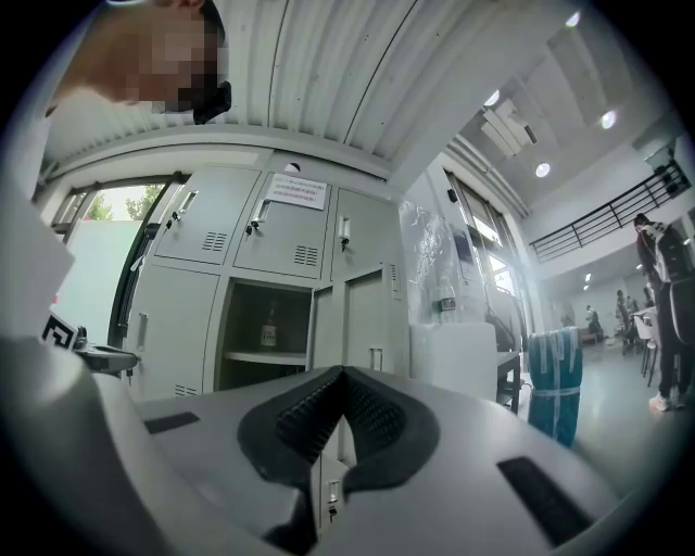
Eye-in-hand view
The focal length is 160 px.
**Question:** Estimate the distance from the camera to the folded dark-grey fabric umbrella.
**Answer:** No folded dark-grey fabric umbrella in view.

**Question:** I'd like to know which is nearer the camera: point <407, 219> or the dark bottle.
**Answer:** The dark bottle.

